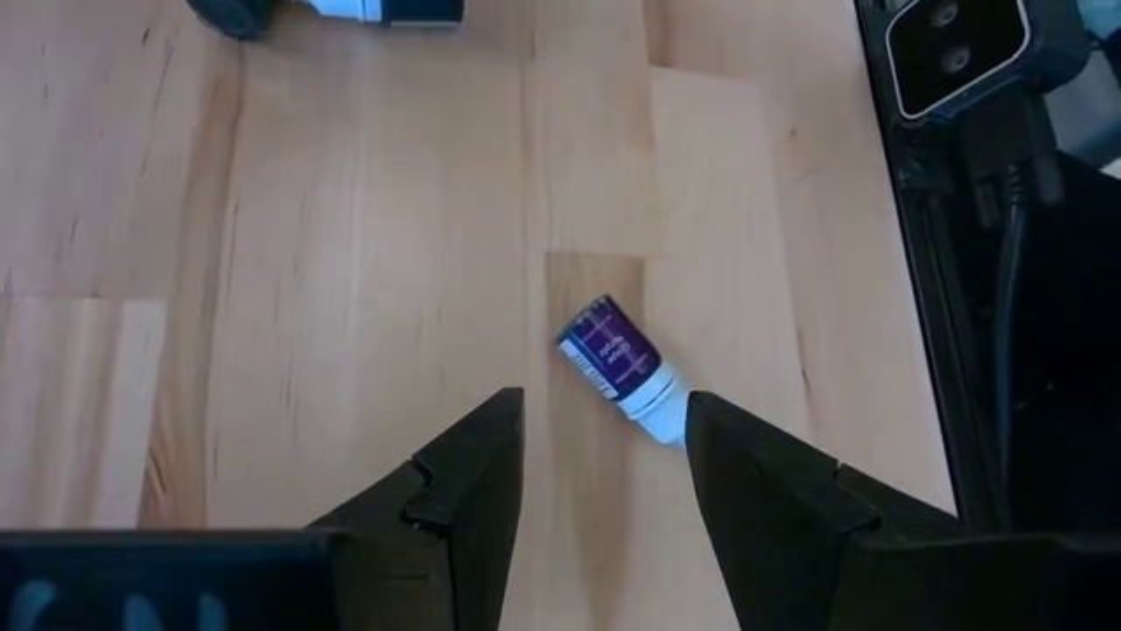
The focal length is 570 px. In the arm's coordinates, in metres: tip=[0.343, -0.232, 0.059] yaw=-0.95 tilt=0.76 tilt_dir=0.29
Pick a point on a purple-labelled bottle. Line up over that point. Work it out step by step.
Purple-labelled bottle: at (617, 360)
Where the gripper would land: (553, 451)
Error right in the picture ≈ 0.011 m
Error up in the picture ≈ 0.020 m
Picture right, in the arm's axes = (cos(yaw), sin(yaw)) = (cos(-0.95), sin(-0.95)) = (0.582, -0.813)
Picture up, in the arm's axes = (-sin(yaw), cos(yaw)) = (0.813, 0.582)
Move = error right × picture right + error up × picture up = 0.011 × (0.582, -0.813) + 0.020 × (0.813, 0.582) = (0.023, 0.003) m
Goal = tip + move = (0.343, -0.232) + (0.023, 0.003) = (0.366, -0.229) m
Distance to move = √(0.023² + 0.003²) = 0.023 m
Lined up to begin with (within 0.02 m)? 0.023 ≥ 0.02, so no
